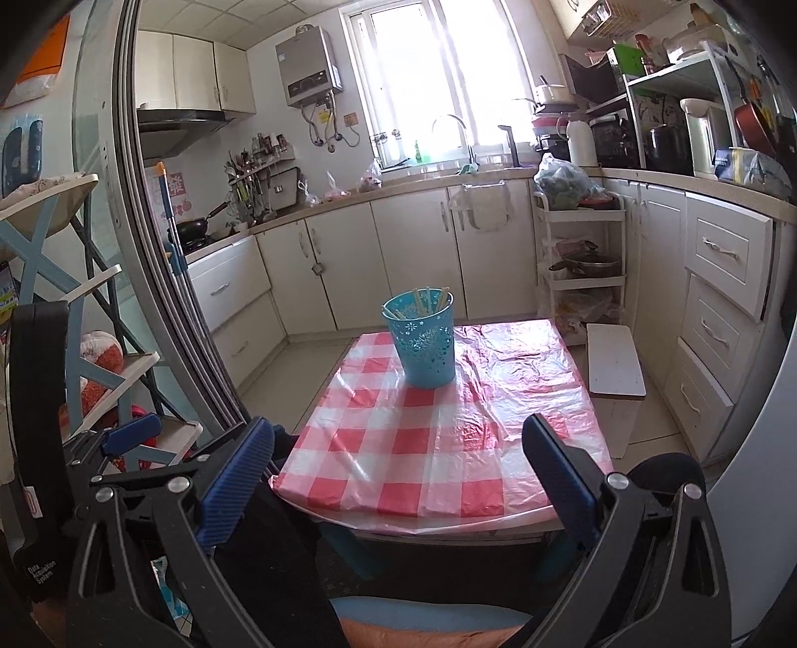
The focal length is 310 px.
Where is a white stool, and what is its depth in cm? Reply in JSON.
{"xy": [618, 392], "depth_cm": 62.8}
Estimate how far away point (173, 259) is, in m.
0.595
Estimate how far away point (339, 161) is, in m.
1.766
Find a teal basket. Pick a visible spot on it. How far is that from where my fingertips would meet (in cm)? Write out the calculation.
Where the fingertips would meet: at (401, 417), depth ≈ 12.9 cm
Teal basket: at (424, 340), depth ≈ 51.6 cm
Ahead = object depth - fingertip depth = 51.6 - 12.9 = 38.7 cm
Right of the fingertips ≈ 4.2 cm
Down from the fingertips ≈ -2.4 cm
Total distance = sqrt(ahead^2 + right^2 + down^2) = sqrt(38.7^2 + 4.2^2 + (-2.4)^2) = 39.0 cm
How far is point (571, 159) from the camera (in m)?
1.252
